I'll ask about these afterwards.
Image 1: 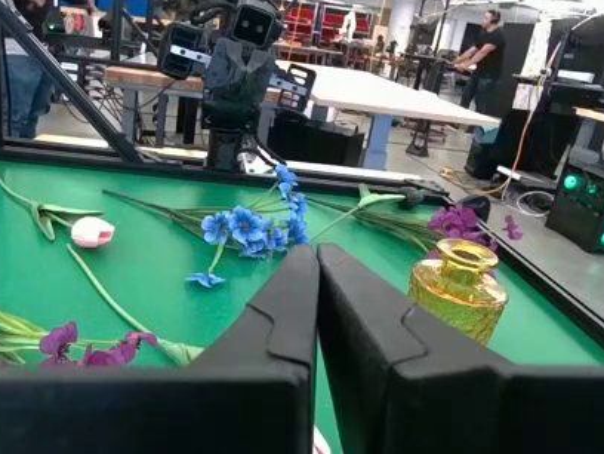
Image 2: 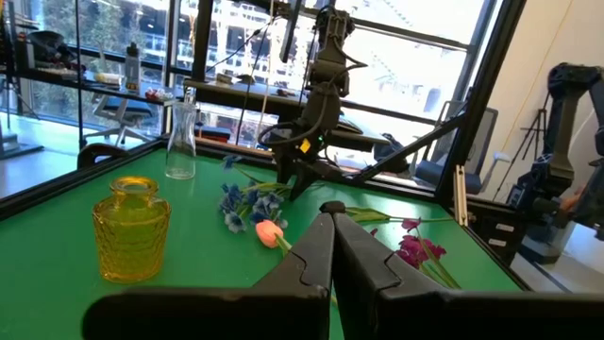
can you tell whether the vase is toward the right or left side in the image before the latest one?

right

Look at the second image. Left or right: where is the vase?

left

